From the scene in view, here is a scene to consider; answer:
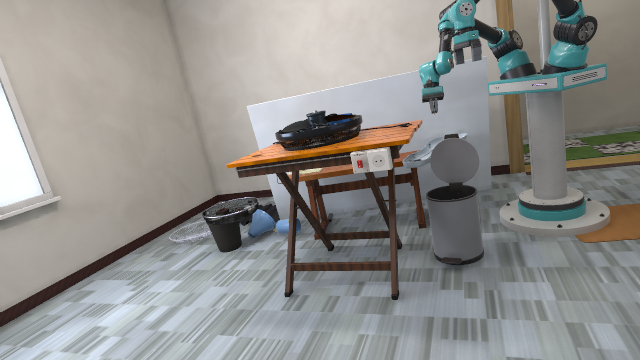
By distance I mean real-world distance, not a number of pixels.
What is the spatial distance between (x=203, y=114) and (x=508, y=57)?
2.994 m

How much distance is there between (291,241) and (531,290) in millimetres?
1125

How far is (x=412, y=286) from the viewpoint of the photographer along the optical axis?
1.751 meters

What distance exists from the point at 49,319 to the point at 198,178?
1.982 metres

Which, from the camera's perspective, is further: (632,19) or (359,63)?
(632,19)

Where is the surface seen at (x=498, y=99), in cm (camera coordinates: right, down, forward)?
(143.2, -64.6, 296.6)

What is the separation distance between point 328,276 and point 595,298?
117.3 cm

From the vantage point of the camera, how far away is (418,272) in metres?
1.862

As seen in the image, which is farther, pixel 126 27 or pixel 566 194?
pixel 126 27

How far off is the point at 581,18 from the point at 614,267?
1.098m

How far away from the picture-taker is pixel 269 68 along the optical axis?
3.566m

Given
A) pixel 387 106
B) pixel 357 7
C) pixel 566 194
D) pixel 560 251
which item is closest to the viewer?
pixel 560 251

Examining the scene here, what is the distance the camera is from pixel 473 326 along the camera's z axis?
1.404 meters

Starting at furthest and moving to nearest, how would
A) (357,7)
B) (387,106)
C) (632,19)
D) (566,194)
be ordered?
(632,19), (357,7), (387,106), (566,194)

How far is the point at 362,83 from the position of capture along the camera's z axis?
254.6cm

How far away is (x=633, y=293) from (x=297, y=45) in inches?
116.48

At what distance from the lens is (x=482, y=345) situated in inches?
51.27

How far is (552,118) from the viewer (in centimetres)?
194.0

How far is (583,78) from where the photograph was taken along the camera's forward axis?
1747 mm

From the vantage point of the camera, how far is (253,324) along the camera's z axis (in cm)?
171.2

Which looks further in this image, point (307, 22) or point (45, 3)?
point (307, 22)

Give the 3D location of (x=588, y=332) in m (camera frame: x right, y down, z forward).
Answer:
(0.917, 0.521, 1.262)

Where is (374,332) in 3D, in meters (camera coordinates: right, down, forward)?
(0.219, 0.613, 1.486)
